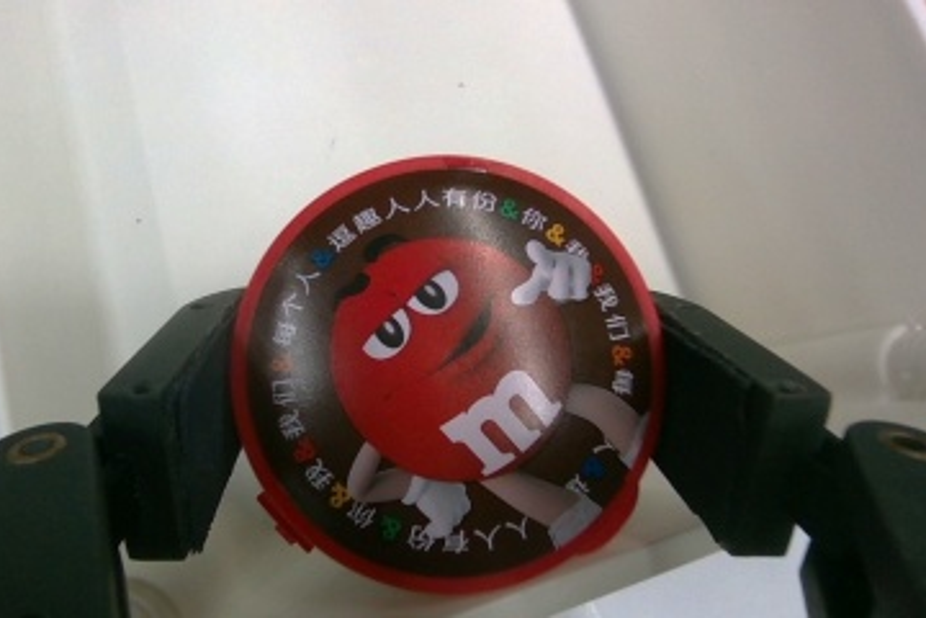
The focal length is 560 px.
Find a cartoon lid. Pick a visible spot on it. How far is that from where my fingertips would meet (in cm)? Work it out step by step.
Where the fingertips would meet: at (449, 341), depth ~ 11.2 cm
Cartoon lid: at (446, 354), depth ~ 7.1 cm
Ahead = object depth - fingertip depth = 7.1 - 11.2 = -4.1 cm
Right of the fingertips ~ -0.4 cm
Down from the fingertips ~ -0.1 cm
Total distance = sqrt(ahead**2 + right**2 + down**2) = sqrt((-4.1)**2 + (-0.4)**2 + (-0.1)**2) = 4.1 cm
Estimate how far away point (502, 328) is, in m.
0.072
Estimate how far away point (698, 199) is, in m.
0.172
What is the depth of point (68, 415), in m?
0.137
